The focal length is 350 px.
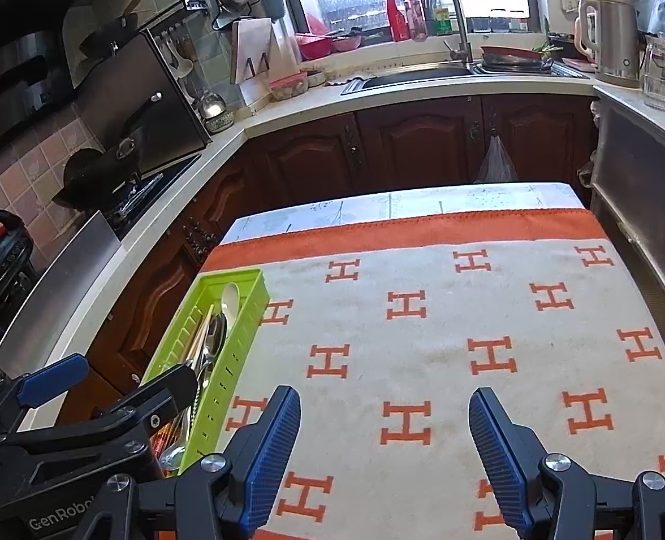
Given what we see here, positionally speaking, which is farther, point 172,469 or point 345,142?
point 345,142

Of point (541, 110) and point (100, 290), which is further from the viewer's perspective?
point (541, 110)

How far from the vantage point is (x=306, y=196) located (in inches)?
45.74

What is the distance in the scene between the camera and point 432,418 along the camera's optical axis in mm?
287

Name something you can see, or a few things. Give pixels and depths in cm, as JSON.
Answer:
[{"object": "lime green utensil tray", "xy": [245, 312], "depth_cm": 42.3}]

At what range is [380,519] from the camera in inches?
9.07

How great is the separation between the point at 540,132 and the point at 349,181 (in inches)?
24.49

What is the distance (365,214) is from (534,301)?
0.327 meters

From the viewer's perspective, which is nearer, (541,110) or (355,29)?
(541,110)

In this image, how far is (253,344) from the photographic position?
1.418ft

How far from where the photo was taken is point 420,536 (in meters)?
0.209

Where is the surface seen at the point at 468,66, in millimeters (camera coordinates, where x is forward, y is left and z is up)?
(1093, -480, 800)

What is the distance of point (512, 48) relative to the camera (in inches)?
33.87

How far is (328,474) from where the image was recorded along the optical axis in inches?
10.89

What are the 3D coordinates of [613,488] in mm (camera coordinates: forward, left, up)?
(51, -67, -52)

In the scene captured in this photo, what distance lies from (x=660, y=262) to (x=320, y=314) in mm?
762

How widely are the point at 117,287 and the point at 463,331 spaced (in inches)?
22.24

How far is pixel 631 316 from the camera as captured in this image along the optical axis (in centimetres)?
28.3
